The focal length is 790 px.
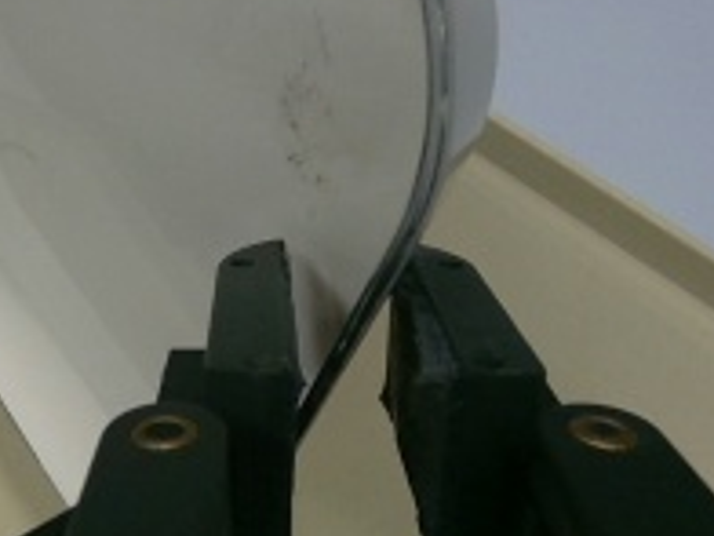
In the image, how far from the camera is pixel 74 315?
6.53 inches

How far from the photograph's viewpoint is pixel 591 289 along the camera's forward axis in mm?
222

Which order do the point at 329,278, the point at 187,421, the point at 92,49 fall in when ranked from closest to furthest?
the point at 187,421
the point at 329,278
the point at 92,49

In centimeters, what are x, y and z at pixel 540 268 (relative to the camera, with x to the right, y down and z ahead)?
(5.0, 0.0, 22.6)

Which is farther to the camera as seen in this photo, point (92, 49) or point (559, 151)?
point (559, 151)

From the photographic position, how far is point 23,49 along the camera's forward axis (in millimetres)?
158

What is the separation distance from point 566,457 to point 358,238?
4.4cm

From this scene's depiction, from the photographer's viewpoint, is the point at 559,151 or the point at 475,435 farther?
the point at 559,151

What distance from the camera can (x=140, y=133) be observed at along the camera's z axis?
5.60 inches

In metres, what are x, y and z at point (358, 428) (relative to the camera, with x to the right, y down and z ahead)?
(0.000, 0.042, 0.208)

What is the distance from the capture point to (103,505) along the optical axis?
0.199 feet

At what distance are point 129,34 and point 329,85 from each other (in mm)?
58

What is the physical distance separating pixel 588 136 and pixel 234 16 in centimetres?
15.8

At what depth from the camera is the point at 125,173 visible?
0.488ft

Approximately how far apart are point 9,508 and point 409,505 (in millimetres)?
105

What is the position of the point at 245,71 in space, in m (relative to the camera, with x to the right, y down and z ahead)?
(-0.017, -0.029, 0.117)

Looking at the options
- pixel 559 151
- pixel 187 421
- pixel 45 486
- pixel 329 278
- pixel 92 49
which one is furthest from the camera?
pixel 559 151

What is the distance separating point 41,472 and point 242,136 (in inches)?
5.16

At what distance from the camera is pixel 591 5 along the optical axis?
0.270 m

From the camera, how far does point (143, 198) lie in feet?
0.481

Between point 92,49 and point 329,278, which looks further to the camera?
point 92,49

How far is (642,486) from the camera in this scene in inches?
2.65

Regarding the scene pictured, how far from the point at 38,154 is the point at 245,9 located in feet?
0.242
